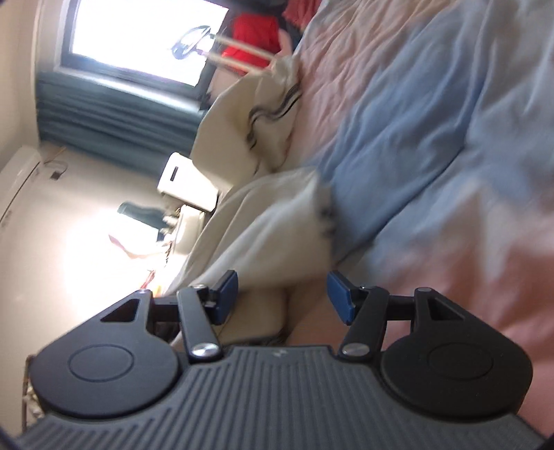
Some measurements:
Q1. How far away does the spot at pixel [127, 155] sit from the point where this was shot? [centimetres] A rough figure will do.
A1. 186 centimetres

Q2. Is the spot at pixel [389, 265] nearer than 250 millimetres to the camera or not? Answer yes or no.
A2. Yes

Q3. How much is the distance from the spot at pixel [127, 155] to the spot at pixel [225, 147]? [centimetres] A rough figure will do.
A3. 190 centimetres

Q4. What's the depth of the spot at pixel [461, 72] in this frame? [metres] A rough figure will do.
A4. 0.15 metres

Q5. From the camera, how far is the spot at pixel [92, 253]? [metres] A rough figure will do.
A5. 1.47 metres

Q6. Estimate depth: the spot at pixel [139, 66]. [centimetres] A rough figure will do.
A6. 149 centimetres

